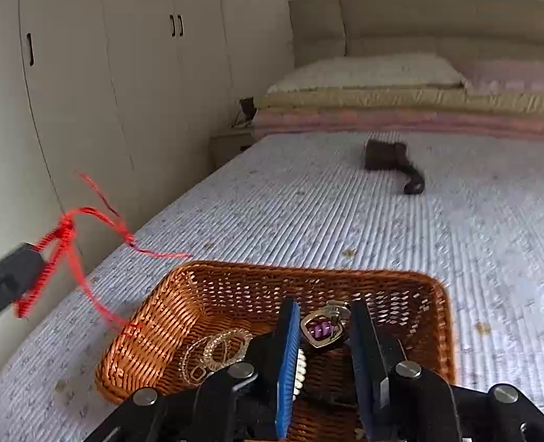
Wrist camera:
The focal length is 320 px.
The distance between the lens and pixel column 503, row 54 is 105 cm.
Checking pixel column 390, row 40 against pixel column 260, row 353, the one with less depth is pixel column 260, row 353.
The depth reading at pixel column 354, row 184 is 63 cm.
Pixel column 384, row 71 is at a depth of 99 cm.
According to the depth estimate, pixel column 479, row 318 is 27 cm from the camera.
